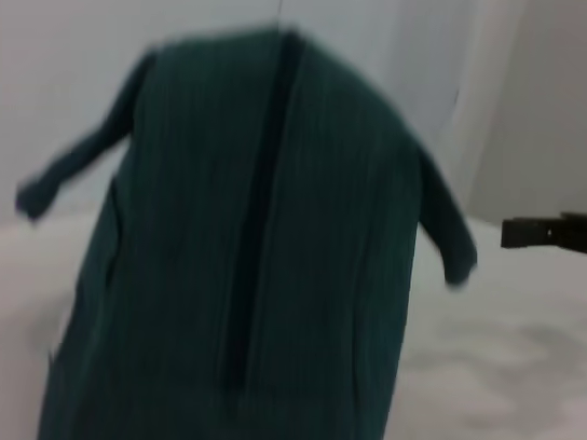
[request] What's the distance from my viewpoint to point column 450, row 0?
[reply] 109.5 cm.
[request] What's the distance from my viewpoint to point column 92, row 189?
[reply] 59.3 cm.
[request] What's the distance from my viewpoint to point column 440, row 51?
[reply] 113.8 cm.
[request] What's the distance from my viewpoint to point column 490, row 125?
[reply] 149.4 cm.
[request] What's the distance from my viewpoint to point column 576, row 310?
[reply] 63.5 cm.
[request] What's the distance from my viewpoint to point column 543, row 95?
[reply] 144.5 cm.
